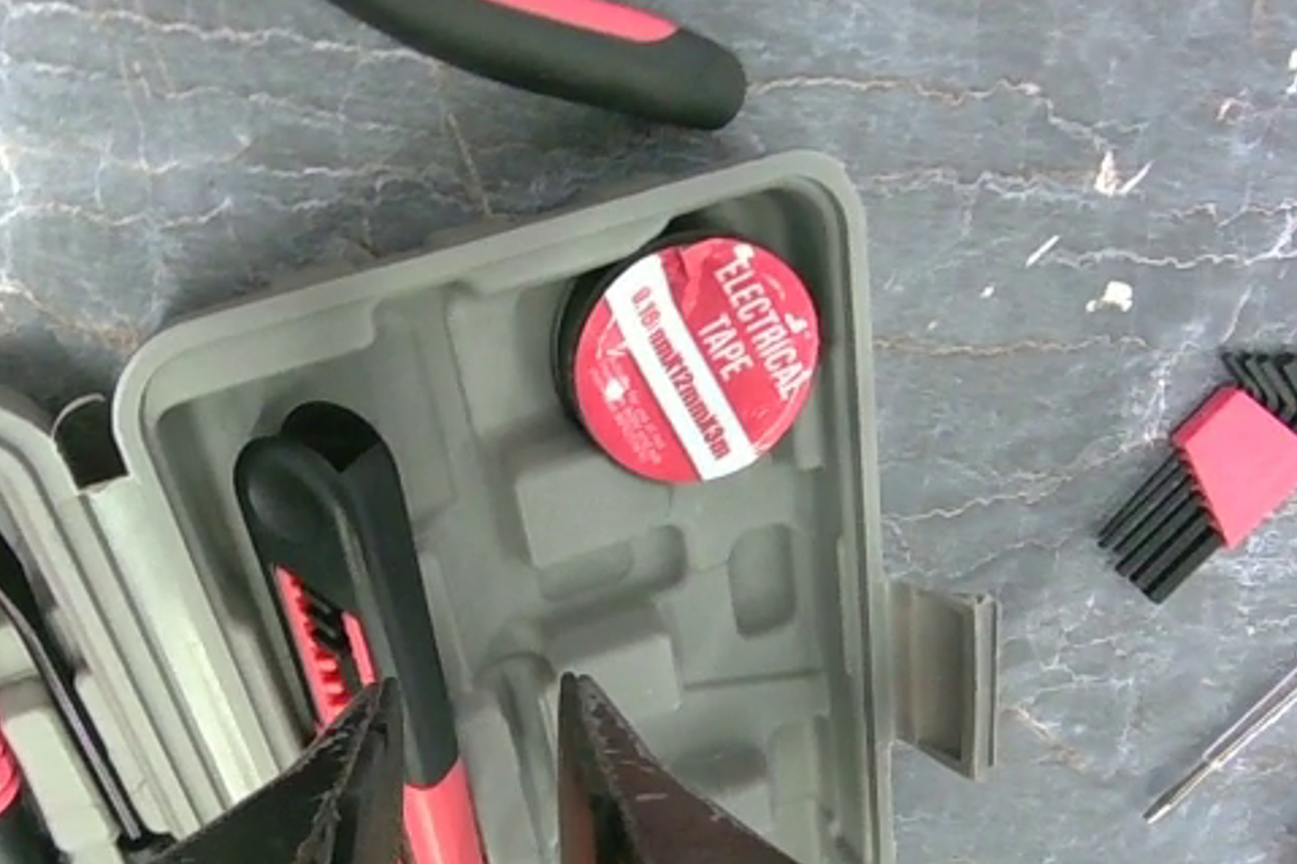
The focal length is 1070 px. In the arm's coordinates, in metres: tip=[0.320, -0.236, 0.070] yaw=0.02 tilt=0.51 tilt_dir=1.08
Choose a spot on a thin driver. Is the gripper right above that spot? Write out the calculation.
Thin driver: at (1249, 721)
Going straight down, the gripper lands at: (430, 619)
Offset right in the picture ≈ 0.234 m
Offset up in the picture ≈ -0.077 m
Picture right, in the arm's axes = (cos(yaw), sin(yaw)) = (cos(0.02), sin(0.02)) = (1.000, 0.020)
Picture up, in the arm's axes = (-sin(yaw), cos(yaw)) = (-0.020, 1.000)
Move = offset right × picture right + offset up × picture up = 0.234 × (1.000, 0.020) + (-0.077) × (-0.020, 1.000) = (0.236, -0.072) m
Target = tip + move = (0.320, -0.236) + (0.236, -0.072) = (0.556, -0.308) m
Length of the move = √(0.236² + (-0.072)²) = 0.247 m
Lined up (within 0.02 m)? 0.247 ≥ 0.02, so no
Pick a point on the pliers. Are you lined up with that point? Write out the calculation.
Pliers: at (504, 1)
Going straight down, the gripper lands at: (430, 619)
Offset right in the picture ≈ 0.015 m
Offset up in the picture ≈ 0.092 m
Picture right, in the arm's axes = (cos(yaw), sin(yaw)) = (cos(0.02), sin(0.02)) = (1.000, 0.020)
Picture up, in the arm's axes = (-sin(yaw), cos(yaw)) = (-0.020, 1.000)
Move = offset right × picture right + offset up × picture up = 0.015 × (1.000, 0.020) + 0.092 × (-0.020, 1.000) = (0.013, 0.092) m
Target = tip + move = (0.320, -0.236) + (0.013, 0.092) = (0.333, -0.144) m
Length of the move = √(0.013² + 0.092²) = 0.093 m
Lined up (within 0.02 m)? 0.093 ≥ 0.02, so no
